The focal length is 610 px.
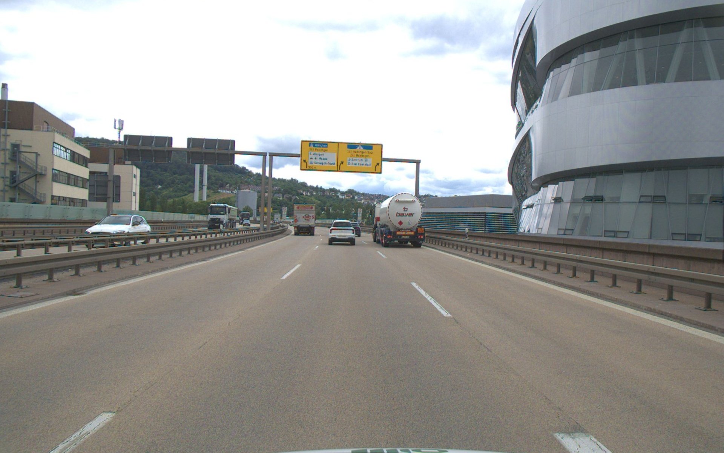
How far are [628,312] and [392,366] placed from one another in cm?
623

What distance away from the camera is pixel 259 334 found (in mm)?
8428

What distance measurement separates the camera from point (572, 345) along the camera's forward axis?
7.94 metres

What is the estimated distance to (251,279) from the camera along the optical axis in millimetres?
16629

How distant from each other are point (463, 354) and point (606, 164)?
63096mm

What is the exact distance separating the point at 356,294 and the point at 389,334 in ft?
16.1

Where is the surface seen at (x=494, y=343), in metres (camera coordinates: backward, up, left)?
(-8.10, -1.53, -1.68)

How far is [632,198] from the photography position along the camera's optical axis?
63678mm

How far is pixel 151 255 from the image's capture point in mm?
20559

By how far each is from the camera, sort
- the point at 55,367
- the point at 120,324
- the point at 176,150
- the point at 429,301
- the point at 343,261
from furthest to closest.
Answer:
the point at 176,150 → the point at 343,261 → the point at 429,301 → the point at 120,324 → the point at 55,367

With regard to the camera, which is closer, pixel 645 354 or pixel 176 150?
pixel 645 354

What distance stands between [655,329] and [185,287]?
1000 cm

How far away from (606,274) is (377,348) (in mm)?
12275

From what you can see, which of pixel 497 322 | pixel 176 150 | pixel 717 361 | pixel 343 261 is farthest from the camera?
pixel 176 150

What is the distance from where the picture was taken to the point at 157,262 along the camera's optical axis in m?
21.0

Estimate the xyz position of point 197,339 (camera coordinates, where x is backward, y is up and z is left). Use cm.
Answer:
(-806, -146, 226)

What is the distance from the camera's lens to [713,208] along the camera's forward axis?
59912mm

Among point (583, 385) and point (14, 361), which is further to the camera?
point (14, 361)

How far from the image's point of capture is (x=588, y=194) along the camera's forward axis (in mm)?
67674

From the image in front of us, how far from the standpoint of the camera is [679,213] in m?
60.9

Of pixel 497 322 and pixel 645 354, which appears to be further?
pixel 497 322

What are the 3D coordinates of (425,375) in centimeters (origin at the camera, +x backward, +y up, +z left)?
(-634, -151, -60)

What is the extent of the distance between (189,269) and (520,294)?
10.7 m
